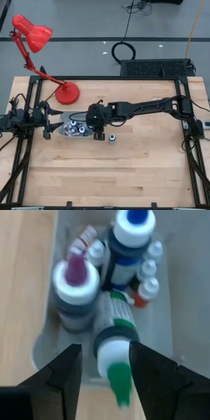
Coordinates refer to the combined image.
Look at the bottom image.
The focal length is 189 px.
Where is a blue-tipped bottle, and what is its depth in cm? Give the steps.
Position in the image: (133, 236)
Opposite edges: (107, 243), (142, 254)
Apparent size = √((142 - 107)² + (254 - 243)²) = 37 px
Real size ≈ 2.8 cm
Depth = focal length × real size / apparent size = 189 × 2.8 / 37 = 14.3 cm
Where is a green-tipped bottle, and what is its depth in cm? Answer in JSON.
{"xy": [115, 347], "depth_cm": 11.8}
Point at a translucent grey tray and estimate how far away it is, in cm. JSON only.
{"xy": [203, 315], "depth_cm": 16.2}
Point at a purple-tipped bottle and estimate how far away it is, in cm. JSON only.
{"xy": [76, 292], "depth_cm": 11.5}
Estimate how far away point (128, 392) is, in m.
0.10
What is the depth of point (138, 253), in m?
0.14
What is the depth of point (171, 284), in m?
0.21
